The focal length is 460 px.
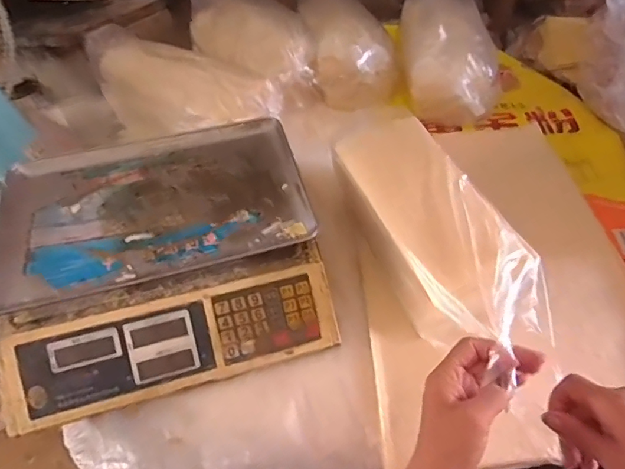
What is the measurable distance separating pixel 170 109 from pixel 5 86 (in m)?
0.36

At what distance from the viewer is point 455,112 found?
0.77 m

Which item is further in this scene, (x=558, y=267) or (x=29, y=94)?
(x=29, y=94)

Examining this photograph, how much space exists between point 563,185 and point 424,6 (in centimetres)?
46.7

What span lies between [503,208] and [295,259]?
0.978 feet

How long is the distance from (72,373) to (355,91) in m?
0.59

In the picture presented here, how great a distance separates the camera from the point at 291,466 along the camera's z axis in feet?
1.58

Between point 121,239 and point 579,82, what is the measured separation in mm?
847

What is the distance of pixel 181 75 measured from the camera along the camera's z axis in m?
0.70

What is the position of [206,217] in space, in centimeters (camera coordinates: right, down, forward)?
(-12.1, -2.1, 56.5)

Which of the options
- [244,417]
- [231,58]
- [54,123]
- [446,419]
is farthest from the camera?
[54,123]

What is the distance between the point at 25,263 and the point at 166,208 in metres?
0.15

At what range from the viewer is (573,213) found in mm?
584

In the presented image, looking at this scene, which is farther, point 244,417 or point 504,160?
point 504,160

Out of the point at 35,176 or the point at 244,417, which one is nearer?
the point at 244,417

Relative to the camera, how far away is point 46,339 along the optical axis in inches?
20.07

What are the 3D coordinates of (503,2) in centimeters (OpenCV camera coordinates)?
(48.1, -58.6, 107.9)

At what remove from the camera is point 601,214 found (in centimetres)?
61.0

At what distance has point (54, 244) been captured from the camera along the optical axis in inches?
21.71

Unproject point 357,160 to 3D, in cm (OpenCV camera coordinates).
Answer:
(5.7, -9.2, 56.1)

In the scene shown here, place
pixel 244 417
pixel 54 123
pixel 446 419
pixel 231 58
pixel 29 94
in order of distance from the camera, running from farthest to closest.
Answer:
1. pixel 29 94
2. pixel 54 123
3. pixel 231 58
4. pixel 244 417
5. pixel 446 419

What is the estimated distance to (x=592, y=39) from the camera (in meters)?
0.90

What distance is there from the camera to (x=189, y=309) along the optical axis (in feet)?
1.71
